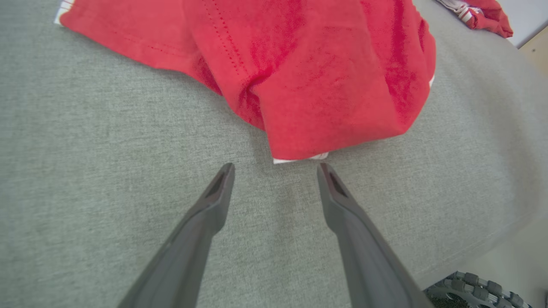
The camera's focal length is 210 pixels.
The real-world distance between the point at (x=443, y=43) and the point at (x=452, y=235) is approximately 10.1 inches.
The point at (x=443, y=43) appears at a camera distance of 10.8 inches.
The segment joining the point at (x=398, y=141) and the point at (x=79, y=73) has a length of 9.5 inches.
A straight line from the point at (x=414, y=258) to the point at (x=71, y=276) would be 8.0 inches long.
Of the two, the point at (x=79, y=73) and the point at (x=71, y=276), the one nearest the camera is the point at (x=71, y=276).
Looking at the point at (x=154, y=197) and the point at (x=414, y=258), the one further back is the point at (x=414, y=258).
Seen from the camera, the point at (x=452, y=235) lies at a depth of 6.3 inches.
